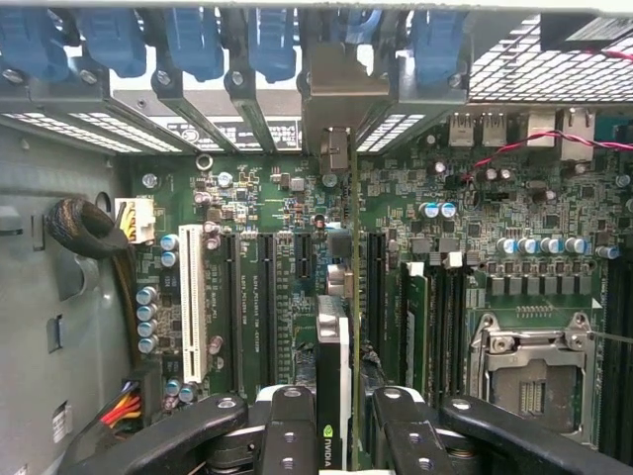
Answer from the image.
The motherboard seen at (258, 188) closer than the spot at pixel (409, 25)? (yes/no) no
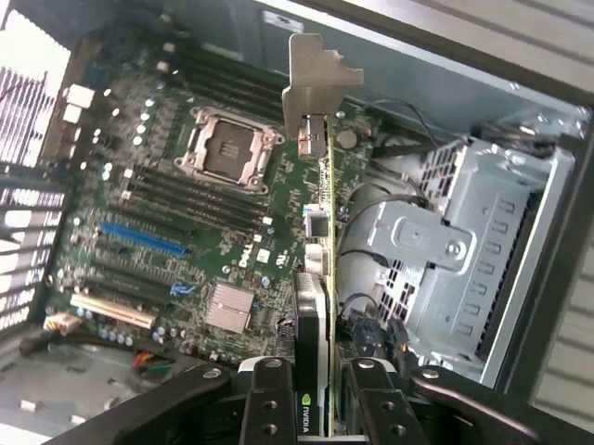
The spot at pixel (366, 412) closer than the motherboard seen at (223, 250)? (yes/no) yes
